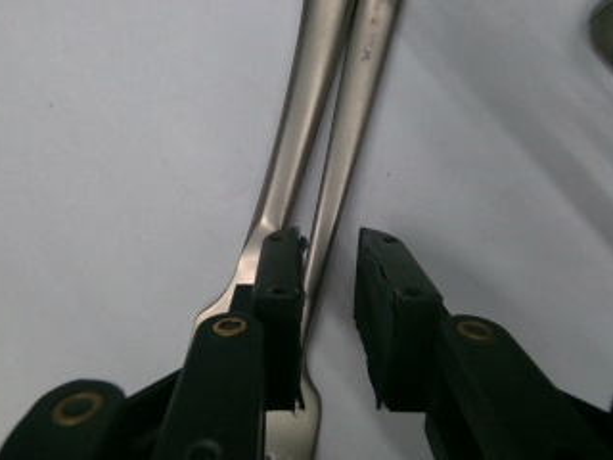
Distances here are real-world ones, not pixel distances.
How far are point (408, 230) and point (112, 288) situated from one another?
0.09 metres

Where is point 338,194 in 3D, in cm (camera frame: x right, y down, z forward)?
(0.9, -1.0, 12.2)

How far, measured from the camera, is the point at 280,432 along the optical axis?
12.2 centimetres

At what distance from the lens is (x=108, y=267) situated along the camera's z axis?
0.13m

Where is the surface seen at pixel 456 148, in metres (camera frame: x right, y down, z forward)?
(0.043, -0.023, 0.121)

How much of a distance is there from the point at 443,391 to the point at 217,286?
7.6cm

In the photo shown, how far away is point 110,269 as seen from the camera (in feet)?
0.42

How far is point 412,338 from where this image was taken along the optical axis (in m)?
0.07

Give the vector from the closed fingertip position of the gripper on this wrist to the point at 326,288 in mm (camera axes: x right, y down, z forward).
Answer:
(2, 11, 10)

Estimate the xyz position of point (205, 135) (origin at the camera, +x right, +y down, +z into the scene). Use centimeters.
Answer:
(-3.1, -2.9, 12.8)

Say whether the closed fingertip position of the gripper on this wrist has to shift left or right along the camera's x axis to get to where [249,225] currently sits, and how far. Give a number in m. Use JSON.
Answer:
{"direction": "left", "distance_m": 0.021}

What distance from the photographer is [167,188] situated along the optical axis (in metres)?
0.13

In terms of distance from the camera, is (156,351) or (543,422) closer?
(543,422)

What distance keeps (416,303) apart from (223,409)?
1.42 inches

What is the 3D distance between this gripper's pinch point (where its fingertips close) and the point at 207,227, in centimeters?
3.7

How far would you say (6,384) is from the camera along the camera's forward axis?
13.1 centimetres

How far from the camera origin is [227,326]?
0.228 ft

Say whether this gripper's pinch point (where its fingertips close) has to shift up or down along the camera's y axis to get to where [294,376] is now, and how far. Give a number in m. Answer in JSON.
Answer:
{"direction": "down", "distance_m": 0.019}

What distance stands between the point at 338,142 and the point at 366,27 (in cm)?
3.5

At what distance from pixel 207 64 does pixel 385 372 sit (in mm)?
105

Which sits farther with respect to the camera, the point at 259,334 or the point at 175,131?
the point at 175,131

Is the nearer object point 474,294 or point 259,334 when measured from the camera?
point 259,334

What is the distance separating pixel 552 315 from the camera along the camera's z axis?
0.12m

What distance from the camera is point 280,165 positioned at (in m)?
0.12
